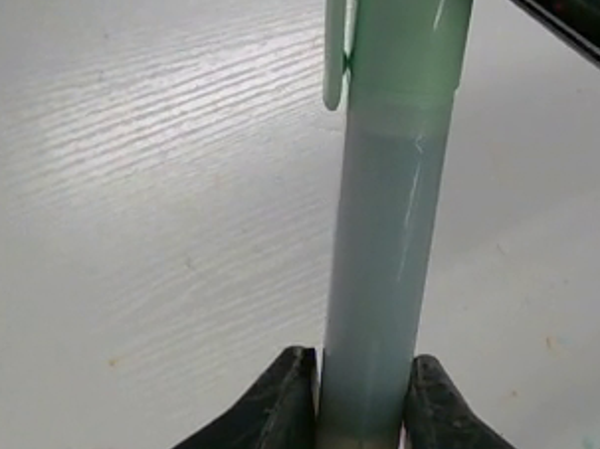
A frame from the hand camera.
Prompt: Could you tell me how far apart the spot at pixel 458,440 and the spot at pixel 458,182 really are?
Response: 34.6 centimeters

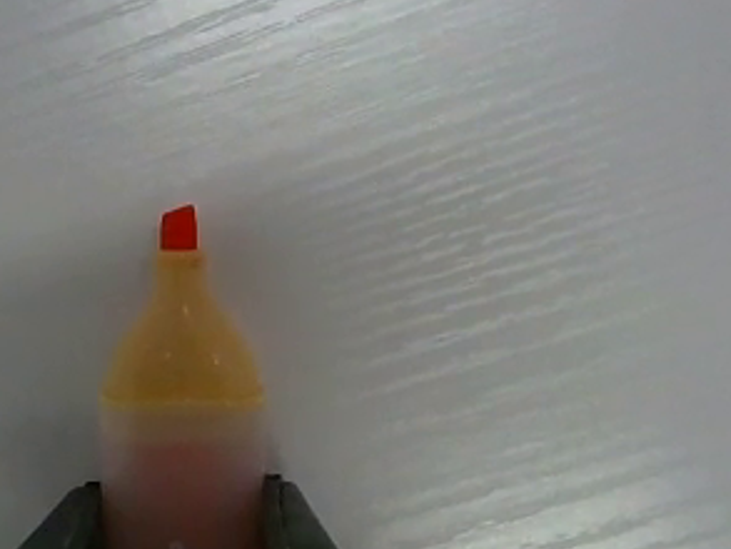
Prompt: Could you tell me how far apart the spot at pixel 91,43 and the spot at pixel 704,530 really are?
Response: 12.0 centimeters

